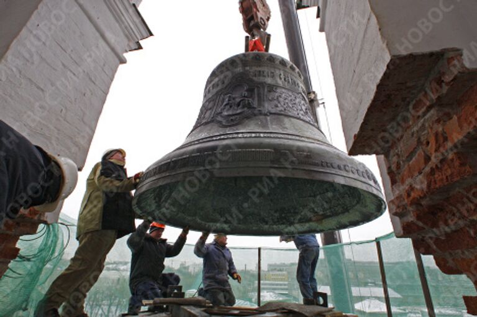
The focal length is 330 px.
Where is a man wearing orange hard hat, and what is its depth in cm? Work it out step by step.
Location: (149, 262)
Opposite edges: (136, 313), (161, 224)
Size in pixels = √((161 − 136)² + (313 − 224)²) = 92 px
Physical size ≈ 121.7 cm
Distance = focal length × physical size / size in pixels = 330 × 121.7 / 92 = 436.5 cm
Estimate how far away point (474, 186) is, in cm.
177.5
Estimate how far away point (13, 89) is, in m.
2.699
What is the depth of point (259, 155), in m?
1.860
